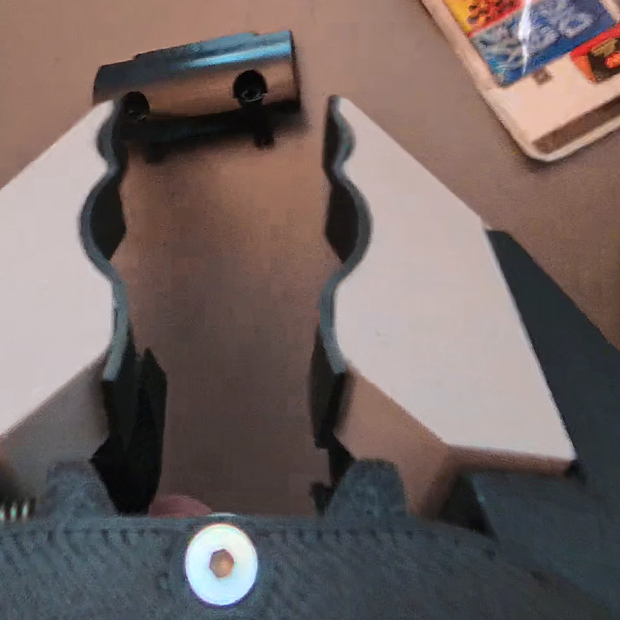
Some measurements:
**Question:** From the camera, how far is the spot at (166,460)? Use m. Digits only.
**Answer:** 0.164

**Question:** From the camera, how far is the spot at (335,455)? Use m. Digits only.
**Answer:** 0.156

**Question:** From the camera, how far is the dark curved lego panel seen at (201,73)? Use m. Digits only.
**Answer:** 0.137

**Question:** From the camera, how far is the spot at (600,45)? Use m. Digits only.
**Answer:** 0.143

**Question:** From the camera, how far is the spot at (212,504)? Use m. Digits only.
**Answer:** 0.164

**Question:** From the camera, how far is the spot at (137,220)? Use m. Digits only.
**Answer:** 0.158

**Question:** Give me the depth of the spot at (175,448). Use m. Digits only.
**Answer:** 0.164

